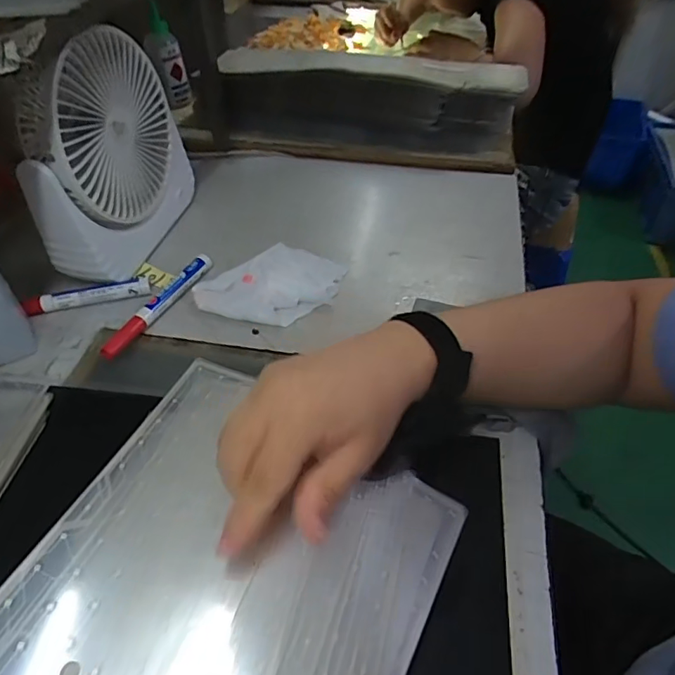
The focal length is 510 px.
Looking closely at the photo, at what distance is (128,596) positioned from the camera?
265 mm

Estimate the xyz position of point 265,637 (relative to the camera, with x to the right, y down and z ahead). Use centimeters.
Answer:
(-3.6, 15.1, 25.7)

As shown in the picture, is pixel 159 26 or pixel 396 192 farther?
pixel 159 26

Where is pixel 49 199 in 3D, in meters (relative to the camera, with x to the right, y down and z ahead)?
(-0.241, -0.116, 0.427)

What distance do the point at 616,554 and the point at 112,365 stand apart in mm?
599

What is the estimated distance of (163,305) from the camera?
48.0 cm

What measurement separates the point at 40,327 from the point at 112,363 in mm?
94

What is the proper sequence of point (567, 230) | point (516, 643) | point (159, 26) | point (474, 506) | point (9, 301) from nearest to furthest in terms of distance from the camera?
point (516, 643), point (474, 506), point (9, 301), point (159, 26), point (567, 230)

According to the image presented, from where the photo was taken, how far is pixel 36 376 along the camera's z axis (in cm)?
42.8

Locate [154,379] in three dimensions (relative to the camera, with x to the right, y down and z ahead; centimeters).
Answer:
(-15.4, 3.5, 43.0)

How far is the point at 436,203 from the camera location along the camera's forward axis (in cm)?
61.0

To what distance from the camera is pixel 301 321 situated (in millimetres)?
476

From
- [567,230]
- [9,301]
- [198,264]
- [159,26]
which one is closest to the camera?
[9,301]

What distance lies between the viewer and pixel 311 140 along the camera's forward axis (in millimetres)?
746

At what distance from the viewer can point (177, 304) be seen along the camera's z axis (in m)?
0.49

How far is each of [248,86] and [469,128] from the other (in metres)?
0.31

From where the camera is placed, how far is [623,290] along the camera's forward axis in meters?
0.39

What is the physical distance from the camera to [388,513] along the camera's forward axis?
1.093ft

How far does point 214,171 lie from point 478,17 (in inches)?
31.49

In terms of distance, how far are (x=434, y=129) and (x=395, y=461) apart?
0.51 m

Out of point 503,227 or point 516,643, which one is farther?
point 503,227

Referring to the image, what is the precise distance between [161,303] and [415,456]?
10.85 inches

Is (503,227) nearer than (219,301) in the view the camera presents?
No
